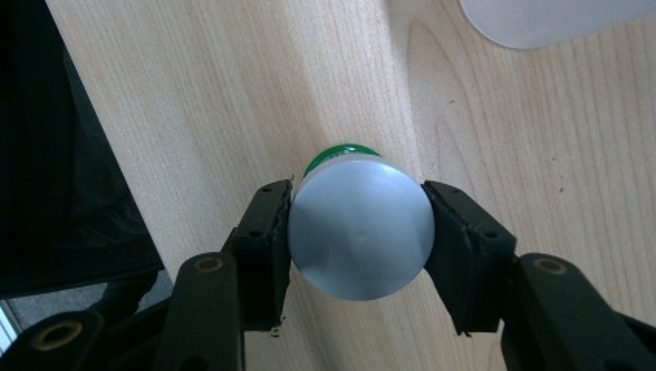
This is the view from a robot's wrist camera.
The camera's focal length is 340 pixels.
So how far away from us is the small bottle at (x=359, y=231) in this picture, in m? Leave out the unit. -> 0.084
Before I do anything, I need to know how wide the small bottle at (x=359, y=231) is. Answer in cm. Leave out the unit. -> 3.8
